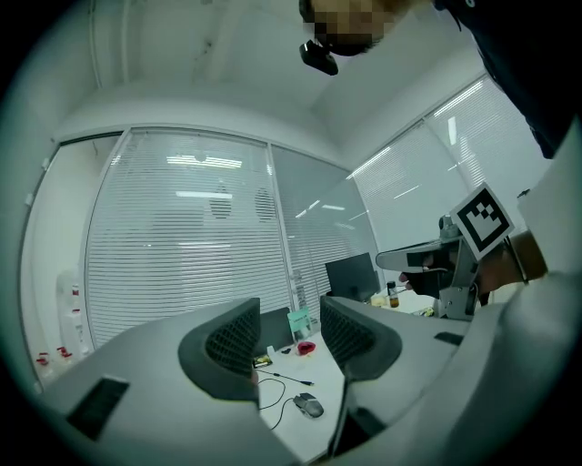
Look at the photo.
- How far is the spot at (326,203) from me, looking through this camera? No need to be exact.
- About 53in.
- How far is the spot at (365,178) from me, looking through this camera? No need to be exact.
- About 70in.
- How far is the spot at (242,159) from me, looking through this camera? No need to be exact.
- About 41in.
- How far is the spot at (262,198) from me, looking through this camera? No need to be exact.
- About 40in.
